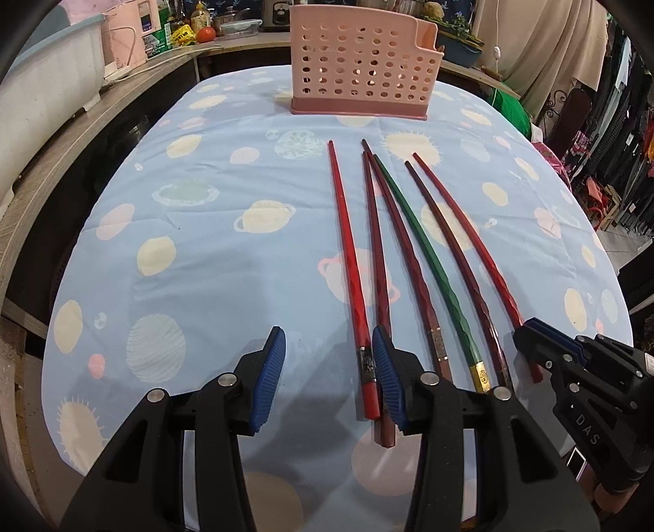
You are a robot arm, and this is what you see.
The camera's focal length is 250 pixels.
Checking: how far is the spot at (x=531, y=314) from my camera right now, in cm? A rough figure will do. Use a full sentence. The range from the camera to the spot at (x=531, y=314) is 15 centimeters.
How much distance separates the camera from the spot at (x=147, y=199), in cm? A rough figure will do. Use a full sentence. Seen from the camera, the spot at (x=147, y=199) lies at a depth of 19 centimeters.
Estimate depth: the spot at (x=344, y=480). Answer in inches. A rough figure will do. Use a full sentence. In camera coordinates, the spot at (x=344, y=480) has a depth of 4 inches.
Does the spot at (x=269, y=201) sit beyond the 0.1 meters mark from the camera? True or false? true
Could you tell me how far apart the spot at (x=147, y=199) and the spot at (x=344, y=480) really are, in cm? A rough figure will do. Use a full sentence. The estimated distance from the spot at (x=344, y=480) to the spot at (x=147, y=199) is 26 centimeters.
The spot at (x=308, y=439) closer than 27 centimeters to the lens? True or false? true
